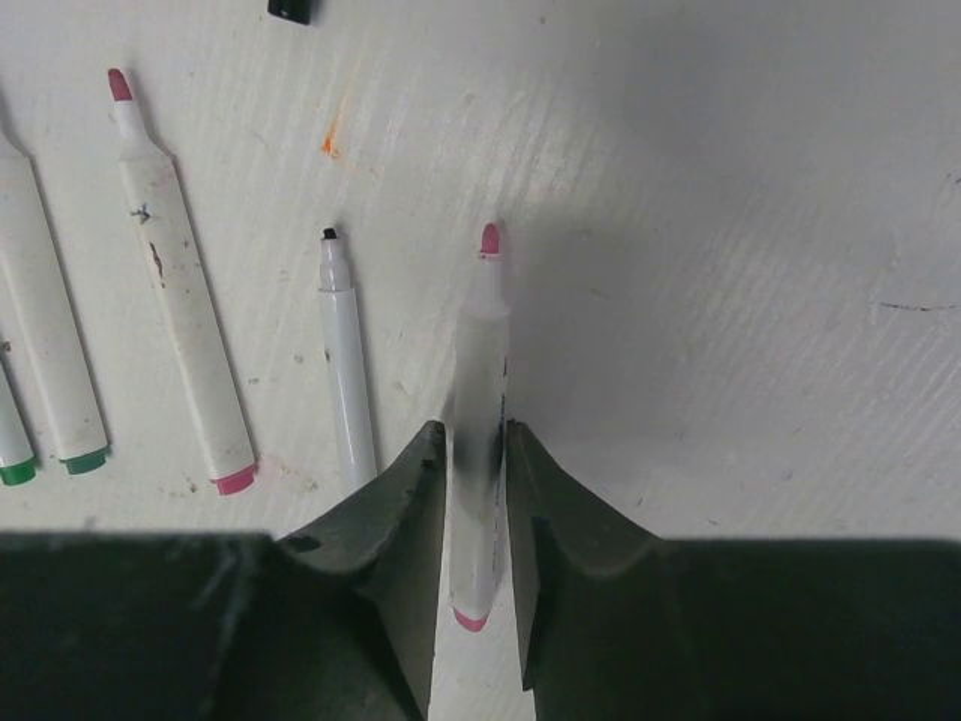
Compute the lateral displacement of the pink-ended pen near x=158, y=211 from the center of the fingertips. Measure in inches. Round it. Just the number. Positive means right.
-3
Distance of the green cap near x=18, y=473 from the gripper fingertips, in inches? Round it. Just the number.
6
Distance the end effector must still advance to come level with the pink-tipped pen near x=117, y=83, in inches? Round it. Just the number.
2
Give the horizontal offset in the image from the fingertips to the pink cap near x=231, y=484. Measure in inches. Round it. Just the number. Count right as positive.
-3
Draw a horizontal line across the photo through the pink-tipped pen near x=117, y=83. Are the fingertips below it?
yes
